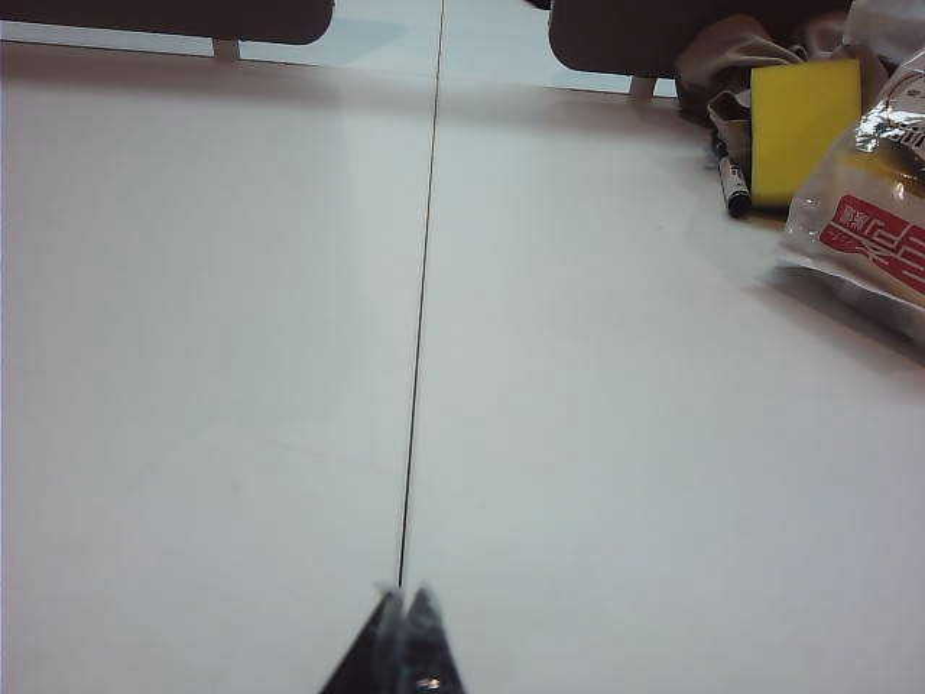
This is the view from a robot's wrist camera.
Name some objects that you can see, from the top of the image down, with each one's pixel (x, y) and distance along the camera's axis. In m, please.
brown cloth: [713, 74], 0.558 m
yellow sponge: [799, 110], 0.459 m
black marker pen: [736, 193], 0.464 m
plastic food package: [857, 220], 0.355 m

